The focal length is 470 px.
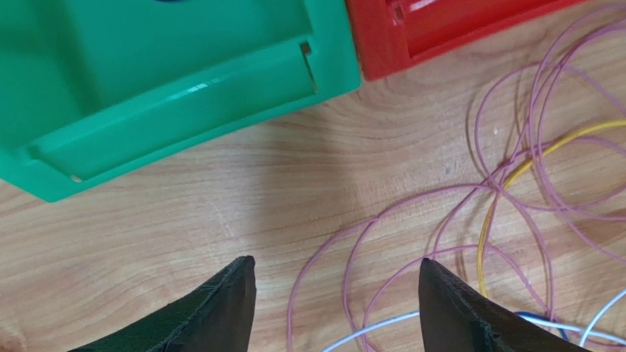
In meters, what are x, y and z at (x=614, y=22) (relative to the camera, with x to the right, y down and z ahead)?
(0.121, -0.061, 0.184)

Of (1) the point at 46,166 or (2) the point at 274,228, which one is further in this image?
(2) the point at 274,228

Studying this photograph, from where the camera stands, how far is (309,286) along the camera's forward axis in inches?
8.11

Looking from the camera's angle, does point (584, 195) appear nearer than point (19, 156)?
No

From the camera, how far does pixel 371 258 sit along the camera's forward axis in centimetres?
20.3

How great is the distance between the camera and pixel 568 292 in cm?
20.3

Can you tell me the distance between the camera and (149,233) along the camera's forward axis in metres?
0.204

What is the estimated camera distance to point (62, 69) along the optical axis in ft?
0.610

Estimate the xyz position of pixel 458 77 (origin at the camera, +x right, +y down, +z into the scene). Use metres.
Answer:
(0.059, -0.039, 0.189)

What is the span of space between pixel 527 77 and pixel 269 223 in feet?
0.403

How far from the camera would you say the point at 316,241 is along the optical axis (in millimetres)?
202

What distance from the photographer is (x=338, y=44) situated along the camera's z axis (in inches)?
5.54

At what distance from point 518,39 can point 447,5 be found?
61mm

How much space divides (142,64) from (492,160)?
0.483 feet

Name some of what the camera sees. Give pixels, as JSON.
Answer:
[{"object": "white cable", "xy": [339, 343]}]

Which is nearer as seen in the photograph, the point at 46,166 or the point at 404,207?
the point at 46,166

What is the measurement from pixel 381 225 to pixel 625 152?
109mm

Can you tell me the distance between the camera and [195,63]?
18.9 centimetres
